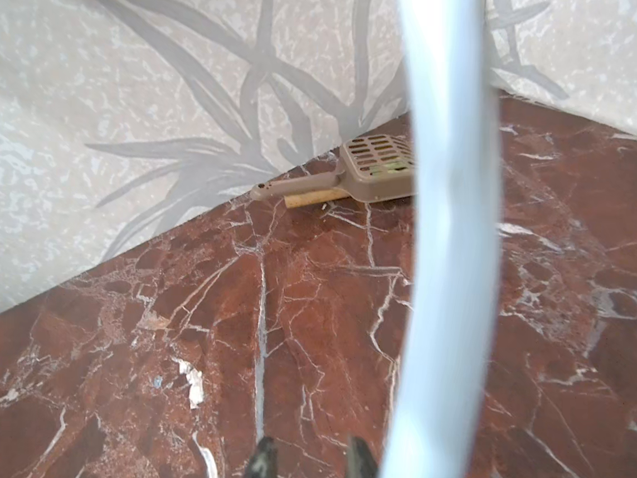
### How far from the tips of my gripper is the brown slotted scoop?
(1) 9 cm
(2) 16 cm
(3) 30 cm
(3)

